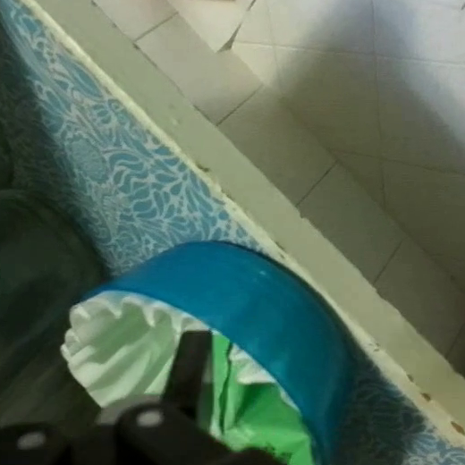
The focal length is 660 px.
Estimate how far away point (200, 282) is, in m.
0.23
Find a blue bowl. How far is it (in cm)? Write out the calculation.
Pixel: (212, 279)
Endpoints: (156, 255), (346, 404)
Span in pixels = √((346 − 156)² + (404 − 255)²) = 241 px
Actual span ≈ 9.1 cm
Distance = focal length × actual span / span in pixels = 660 × 9.1 / 241 = 24.9 cm
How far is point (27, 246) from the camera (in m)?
0.32
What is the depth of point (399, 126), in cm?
62.8
